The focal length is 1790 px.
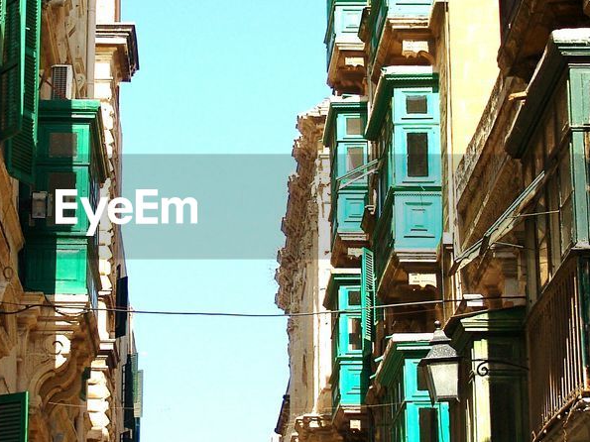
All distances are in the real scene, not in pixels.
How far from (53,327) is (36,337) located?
1.04ft

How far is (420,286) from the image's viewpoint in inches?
1116

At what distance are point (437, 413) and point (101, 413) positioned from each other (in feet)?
82.6

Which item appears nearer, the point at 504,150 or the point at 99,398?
the point at 504,150

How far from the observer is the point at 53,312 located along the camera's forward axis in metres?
27.4

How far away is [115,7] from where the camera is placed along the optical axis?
196 feet

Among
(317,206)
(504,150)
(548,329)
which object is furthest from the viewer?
(317,206)

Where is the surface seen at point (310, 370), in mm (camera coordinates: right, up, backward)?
(446, -4224, -50801)

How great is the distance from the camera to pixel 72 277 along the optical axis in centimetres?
2767

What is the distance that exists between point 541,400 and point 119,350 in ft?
155

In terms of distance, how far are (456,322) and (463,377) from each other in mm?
1202

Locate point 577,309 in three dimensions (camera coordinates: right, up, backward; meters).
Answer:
(2.32, -0.73, -14.87)

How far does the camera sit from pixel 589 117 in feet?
49.7

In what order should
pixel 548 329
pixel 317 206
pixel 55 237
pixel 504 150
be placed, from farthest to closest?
pixel 317 206, pixel 55 237, pixel 504 150, pixel 548 329

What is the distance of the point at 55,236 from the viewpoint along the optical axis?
1100 inches

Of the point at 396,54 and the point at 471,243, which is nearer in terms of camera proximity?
the point at 471,243

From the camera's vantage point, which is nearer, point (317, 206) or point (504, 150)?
point (504, 150)

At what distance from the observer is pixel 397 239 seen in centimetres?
2850

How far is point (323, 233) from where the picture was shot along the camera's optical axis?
4794cm

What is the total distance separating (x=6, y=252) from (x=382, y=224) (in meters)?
7.60

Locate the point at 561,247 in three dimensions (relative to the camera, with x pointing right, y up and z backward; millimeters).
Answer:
(2401, -236, -16273)

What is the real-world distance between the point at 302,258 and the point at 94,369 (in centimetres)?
809

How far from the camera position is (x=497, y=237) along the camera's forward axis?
1972 centimetres
